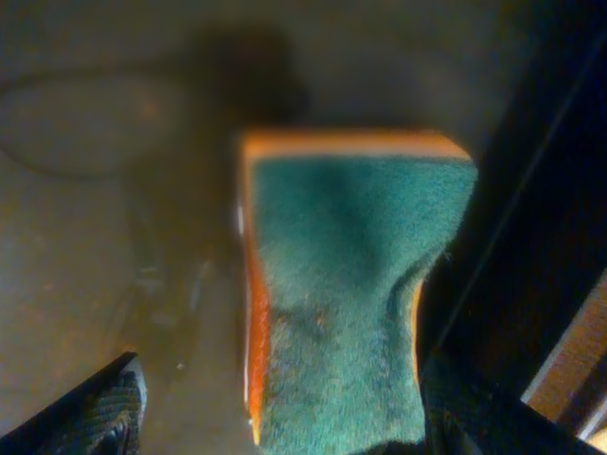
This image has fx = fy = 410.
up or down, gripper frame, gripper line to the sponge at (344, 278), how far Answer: 1.4 cm up
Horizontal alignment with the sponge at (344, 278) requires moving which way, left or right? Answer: right
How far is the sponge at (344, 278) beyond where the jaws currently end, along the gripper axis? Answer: 1.9 cm
